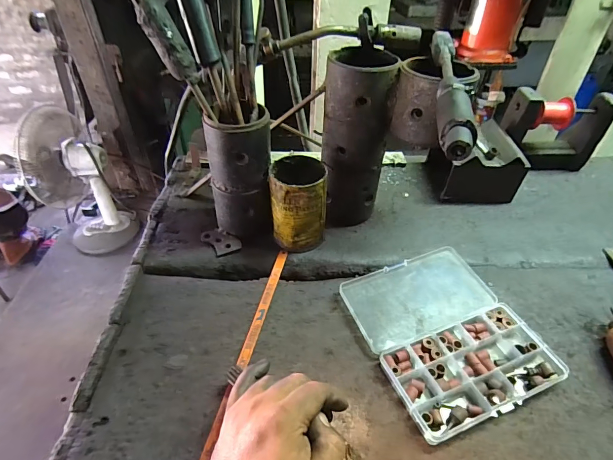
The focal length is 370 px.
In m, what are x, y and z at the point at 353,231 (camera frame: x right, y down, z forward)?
(0.069, 0.003, 0.549)

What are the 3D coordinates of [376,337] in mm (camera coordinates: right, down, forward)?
(80, 123, 424)

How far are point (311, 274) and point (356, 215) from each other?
4.37 inches

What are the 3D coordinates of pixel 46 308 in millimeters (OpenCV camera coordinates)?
(-1094, 329, 1562)

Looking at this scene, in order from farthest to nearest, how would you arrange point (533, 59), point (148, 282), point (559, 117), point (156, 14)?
point (533, 59), point (559, 117), point (148, 282), point (156, 14)

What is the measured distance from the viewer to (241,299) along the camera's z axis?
18.42 inches

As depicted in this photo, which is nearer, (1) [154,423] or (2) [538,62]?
(1) [154,423]

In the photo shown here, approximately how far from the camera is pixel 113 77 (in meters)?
1.62

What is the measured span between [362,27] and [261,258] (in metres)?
0.32

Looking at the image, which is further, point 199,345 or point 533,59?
point 533,59

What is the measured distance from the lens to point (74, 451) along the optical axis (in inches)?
12.89

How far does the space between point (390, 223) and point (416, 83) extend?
21.9 cm

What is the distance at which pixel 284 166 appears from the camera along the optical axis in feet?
1.65

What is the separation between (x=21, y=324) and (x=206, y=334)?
1.24 m

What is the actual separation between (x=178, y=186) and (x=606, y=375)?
0.62 m

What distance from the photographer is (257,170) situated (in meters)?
0.47

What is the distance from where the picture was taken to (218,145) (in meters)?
0.45

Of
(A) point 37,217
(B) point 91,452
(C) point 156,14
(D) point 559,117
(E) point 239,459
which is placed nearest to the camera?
(E) point 239,459

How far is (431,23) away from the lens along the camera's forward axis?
0.81 m

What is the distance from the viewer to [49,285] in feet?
5.40

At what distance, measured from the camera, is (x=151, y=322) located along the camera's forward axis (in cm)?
43.7

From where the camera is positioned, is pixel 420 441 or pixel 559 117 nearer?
pixel 420 441

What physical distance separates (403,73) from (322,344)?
32.4 centimetres
